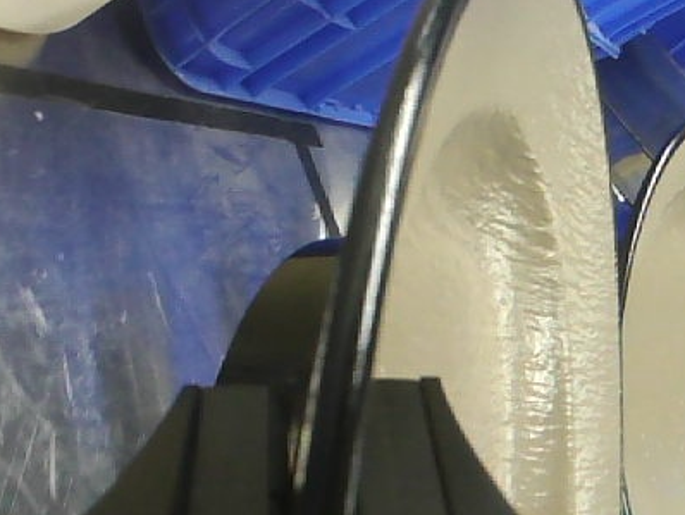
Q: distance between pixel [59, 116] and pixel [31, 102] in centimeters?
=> The distance is about 1.6 cm.
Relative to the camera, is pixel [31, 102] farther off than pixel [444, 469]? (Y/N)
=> Y
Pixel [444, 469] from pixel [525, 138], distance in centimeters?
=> Estimated: 12.4 cm.
